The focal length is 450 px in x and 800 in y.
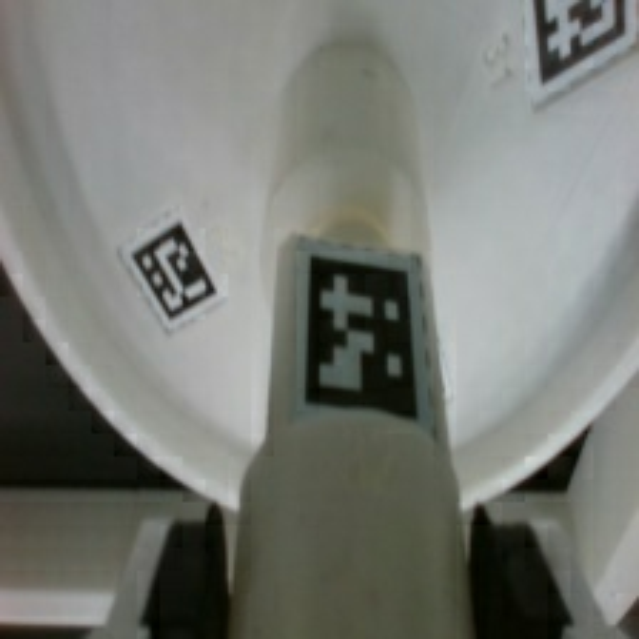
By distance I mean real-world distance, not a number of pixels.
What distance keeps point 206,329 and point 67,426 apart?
0.080 m

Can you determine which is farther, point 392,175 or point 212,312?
point 212,312

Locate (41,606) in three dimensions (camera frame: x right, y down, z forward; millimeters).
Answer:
(-127, 74, 203)

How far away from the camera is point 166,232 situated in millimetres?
148

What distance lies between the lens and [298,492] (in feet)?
0.227

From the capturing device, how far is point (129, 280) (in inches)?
6.20

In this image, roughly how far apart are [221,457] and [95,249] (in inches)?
2.76

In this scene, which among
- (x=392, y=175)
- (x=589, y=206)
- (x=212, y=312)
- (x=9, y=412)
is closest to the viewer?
(x=392, y=175)

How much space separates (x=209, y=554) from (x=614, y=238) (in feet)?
0.442

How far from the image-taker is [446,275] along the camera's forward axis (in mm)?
153

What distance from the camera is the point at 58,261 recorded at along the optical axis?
5.74 inches

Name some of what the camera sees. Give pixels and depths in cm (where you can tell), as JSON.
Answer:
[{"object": "leg", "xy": [360, 372]}, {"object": "disc", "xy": [129, 144], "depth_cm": 13.4}]

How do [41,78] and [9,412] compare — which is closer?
[41,78]

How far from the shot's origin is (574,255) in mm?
147

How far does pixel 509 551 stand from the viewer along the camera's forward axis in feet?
0.259

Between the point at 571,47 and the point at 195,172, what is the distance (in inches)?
4.21

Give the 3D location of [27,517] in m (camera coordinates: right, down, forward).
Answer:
(-0.137, 0.053, 0.208)

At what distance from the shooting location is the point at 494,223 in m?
0.143
